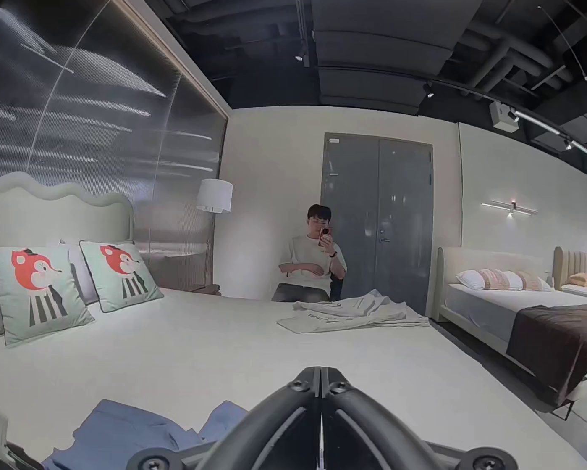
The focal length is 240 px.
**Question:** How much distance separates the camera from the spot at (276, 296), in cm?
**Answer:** 159.5 cm

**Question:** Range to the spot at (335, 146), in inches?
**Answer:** 113.9 in

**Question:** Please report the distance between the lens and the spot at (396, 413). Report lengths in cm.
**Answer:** 34.5 cm

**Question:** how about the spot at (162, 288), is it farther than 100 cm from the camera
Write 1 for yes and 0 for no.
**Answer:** 1

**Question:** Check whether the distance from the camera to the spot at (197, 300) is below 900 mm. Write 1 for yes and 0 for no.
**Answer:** 0

